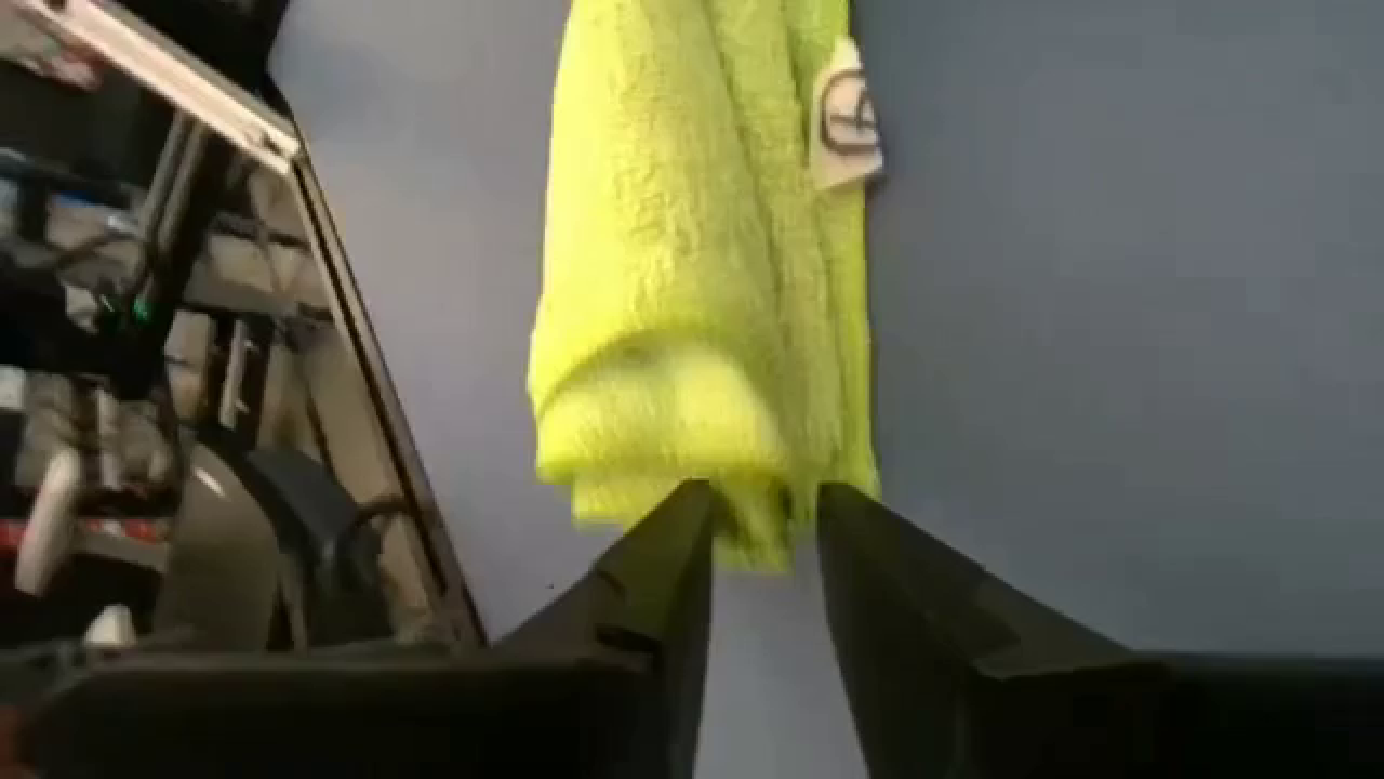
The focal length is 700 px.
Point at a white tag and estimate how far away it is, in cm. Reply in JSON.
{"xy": [848, 154], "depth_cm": 15.1}
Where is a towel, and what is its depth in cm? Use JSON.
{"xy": [699, 358], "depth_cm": 11.7}
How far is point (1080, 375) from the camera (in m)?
0.126
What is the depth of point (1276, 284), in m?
0.109
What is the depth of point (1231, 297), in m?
0.113
